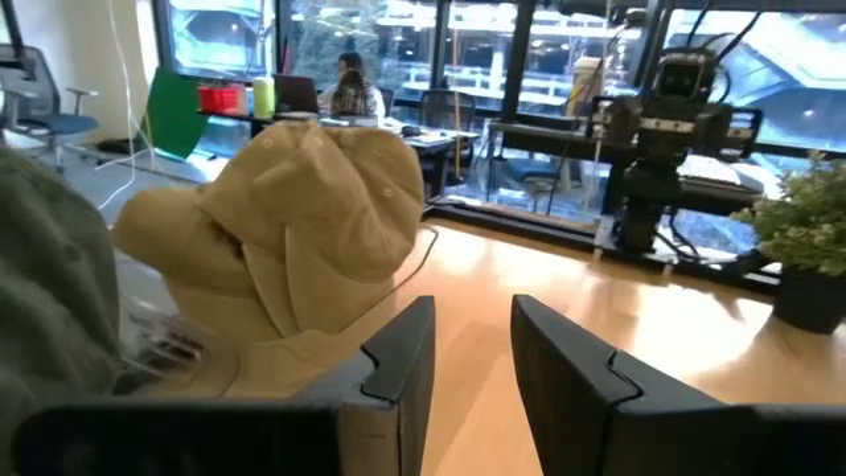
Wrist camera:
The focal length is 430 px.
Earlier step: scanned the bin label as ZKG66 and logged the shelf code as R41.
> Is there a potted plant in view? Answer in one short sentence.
Yes, there is a potted plant on the right.
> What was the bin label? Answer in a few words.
It was ZKG66.
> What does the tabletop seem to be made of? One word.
Wood
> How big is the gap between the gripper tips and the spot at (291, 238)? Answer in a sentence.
Right now, the spot at (291, 238) is 0.242 m from the gripper tips.
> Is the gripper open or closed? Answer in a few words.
It is open.
